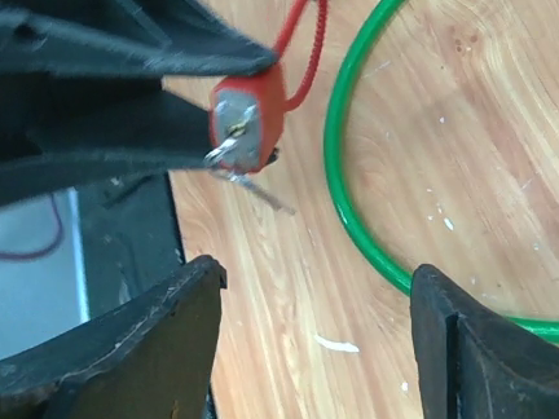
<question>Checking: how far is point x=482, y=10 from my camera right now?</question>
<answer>14 in.</answer>
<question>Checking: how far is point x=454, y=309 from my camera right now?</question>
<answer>4 in.</answer>
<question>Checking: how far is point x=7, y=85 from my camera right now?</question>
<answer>9 in.</answer>
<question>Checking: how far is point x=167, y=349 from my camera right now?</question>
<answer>4 in.</answer>
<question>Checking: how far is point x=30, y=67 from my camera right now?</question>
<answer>8 in.</answer>
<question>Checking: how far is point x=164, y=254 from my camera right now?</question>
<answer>19 in.</answer>
